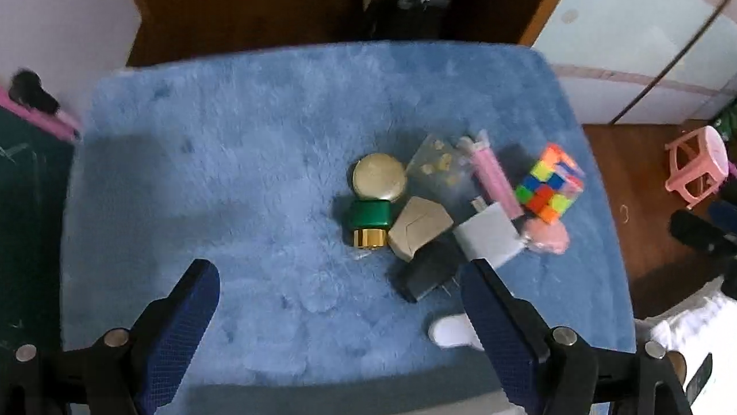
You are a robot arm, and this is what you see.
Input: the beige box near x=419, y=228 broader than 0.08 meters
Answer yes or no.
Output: No
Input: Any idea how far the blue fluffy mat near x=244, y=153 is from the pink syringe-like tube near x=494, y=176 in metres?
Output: Just about 0.266 meters.
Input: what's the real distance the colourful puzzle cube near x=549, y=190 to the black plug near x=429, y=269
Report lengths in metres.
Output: It's about 0.149 meters.
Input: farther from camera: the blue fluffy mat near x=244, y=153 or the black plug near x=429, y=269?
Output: The more distant is the blue fluffy mat.
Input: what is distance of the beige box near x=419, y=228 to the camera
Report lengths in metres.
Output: It's 0.319 meters away.
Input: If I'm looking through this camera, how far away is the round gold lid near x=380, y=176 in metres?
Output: Somewhere near 0.348 meters.
